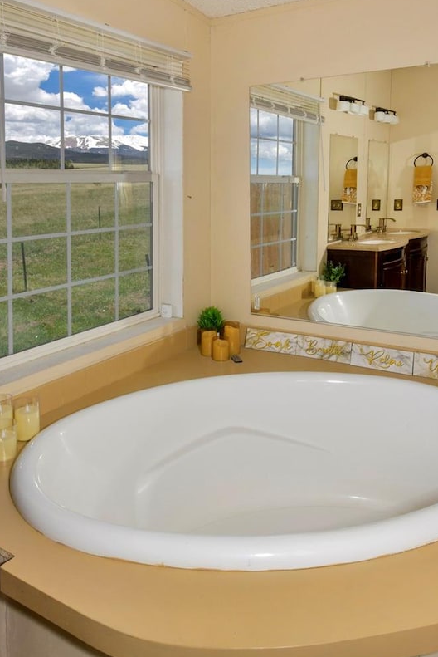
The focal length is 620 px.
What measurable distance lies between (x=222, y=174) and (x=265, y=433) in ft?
4.59

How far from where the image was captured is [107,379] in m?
2.67

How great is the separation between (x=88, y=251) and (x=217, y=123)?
105cm

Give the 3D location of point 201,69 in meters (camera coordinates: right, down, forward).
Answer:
(-0.09, -1.30, 3.10)

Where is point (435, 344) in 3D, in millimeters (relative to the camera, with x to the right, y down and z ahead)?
(967, 70, 2791)

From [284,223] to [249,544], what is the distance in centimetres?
196

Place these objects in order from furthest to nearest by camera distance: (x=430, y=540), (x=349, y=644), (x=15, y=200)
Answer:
(x=15, y=200) → (x=430, y=540) → (x=349, y=644)

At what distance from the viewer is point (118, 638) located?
1.28 m

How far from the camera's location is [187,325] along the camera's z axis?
321 cm

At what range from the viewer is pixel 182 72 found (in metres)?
2.87

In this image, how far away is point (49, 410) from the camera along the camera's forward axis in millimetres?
2370

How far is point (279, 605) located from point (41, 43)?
1.89 m

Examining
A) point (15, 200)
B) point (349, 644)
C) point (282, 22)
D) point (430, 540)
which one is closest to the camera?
point (349, 644)

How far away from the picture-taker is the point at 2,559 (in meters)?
1.53

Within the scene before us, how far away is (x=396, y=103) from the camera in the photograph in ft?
8.82

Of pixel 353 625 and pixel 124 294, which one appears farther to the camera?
pixel 124 294

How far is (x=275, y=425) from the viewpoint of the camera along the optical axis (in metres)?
2.66

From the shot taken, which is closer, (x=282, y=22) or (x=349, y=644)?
(x=349, y=644)

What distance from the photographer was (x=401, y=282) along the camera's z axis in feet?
9.26

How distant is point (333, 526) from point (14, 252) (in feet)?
5.30

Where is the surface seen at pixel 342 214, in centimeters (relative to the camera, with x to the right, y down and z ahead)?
(58, -53, 291)

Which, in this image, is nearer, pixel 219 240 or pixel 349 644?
pixel 349 644

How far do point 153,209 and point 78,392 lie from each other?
1.03 metres
